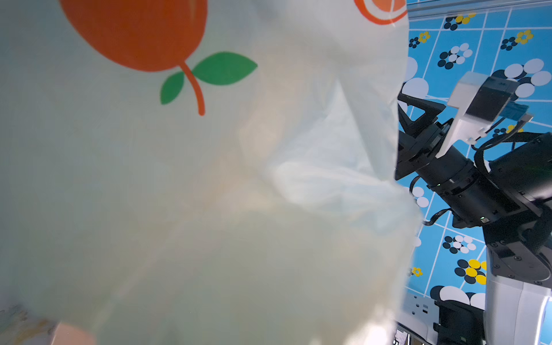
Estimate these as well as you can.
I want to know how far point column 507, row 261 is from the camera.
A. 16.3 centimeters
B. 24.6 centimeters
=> B
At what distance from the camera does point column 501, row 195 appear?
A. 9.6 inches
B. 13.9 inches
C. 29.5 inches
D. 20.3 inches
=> A
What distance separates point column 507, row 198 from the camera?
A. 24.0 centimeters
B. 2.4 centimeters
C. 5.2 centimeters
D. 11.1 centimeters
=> A
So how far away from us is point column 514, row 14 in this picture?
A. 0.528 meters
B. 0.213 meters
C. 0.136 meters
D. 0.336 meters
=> A
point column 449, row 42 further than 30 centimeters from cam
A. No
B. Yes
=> B
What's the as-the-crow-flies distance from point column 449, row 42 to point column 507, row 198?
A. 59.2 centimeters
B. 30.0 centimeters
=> A
